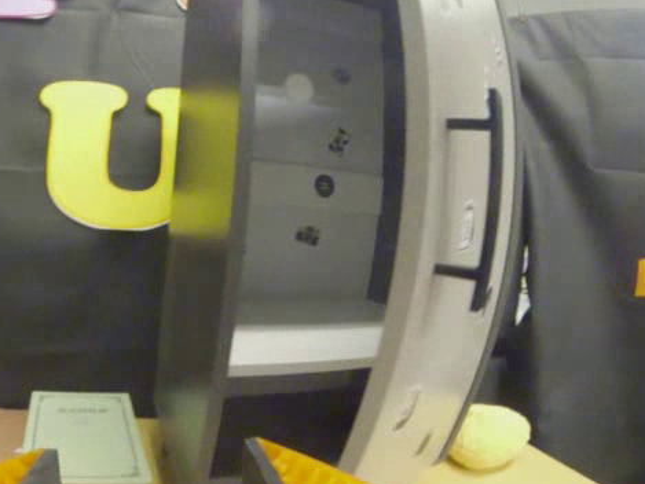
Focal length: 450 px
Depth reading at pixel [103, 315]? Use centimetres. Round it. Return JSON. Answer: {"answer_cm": 76}
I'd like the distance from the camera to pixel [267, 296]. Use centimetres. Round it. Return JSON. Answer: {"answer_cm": 75}
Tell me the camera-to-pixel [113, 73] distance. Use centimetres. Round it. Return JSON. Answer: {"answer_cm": 75}
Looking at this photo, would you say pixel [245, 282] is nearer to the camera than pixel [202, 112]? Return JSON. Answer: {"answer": false}
